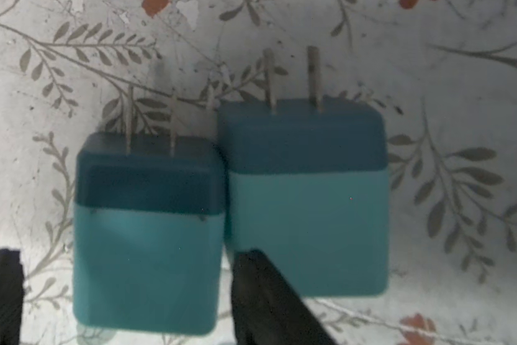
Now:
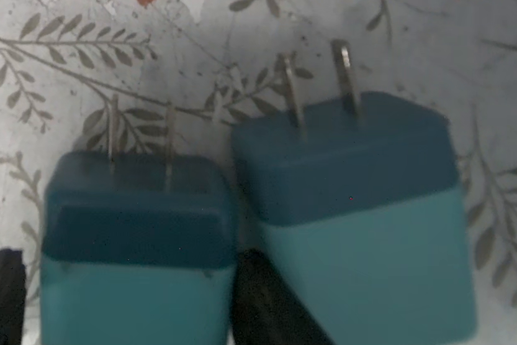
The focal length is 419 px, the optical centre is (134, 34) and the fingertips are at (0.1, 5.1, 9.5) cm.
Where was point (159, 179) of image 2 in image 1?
[165, 149]
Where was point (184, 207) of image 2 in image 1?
[184, 167]
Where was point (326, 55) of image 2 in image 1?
[299, 56]
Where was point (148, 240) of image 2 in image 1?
[155, 192]
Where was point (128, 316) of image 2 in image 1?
[141, 251]
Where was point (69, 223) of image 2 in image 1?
[95, 178]
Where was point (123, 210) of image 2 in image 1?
[135, 168]
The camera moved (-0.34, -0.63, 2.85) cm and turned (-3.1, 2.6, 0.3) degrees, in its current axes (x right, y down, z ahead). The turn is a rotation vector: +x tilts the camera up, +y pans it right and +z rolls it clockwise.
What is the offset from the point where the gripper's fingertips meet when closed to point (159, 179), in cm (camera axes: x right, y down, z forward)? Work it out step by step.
In image 1: (165, 149)
Lens distortion: small
With the camera's turn undone = (165, 149) rotated by (3.1, -2.6, -0.3) degrees = (146, 125)
Shift in y = 125 - 179 = -54 px
Pixels from centre = 125 - 34 = 91 px
Depth = (focal length * move down - pixels from centre * move ahead) / shift = (419 * (-0.63) - 91 * 2.85) / (-54) = (-263.97 - 259.35) / (-54) = -523.32 / (-54) = 9.7 cm
Right of the camera ≈ 0.6 cm
Down from the camera ≈ 3.1 cm
Offset = (right, down, depth) - fingertips = (0.6, 3.1, 9.7) - (0.1, 5.1, 9.5) = (0.5, -2.0, 0.2) cm
Is that point where the fingertips would close? maybe
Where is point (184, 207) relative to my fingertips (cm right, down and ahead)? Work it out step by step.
In image 1: (184, 167)
Lens distortion: small
With the camera's turn undone = (184, 167) rotated by (3.1, -2.6, -0.3) degrees = (165, 142)
Shift in y = 142 - 207 = -65 px
Pixels from centre = 142 - 34 = 108 px
Depth = (focal length * move down - pixels from centre * move ahead) / shift = (419 * (-0.63) - 108 * 2.85) / (-65) = (-263.97 - 307.8) / (-65) = -571.77 / (-65) = 8.8 cm
Right of the camera ≈ 1.1 cm
Down from the camera ≈ 3.4 cm
Offset = (right, down, depth) - fingertips = (1.1, 3.4, 8.8) - (0.1, 5.1, 9.5) = (1.0, -1.7, -0.7) cm
Is that point where the fingertips would close? no
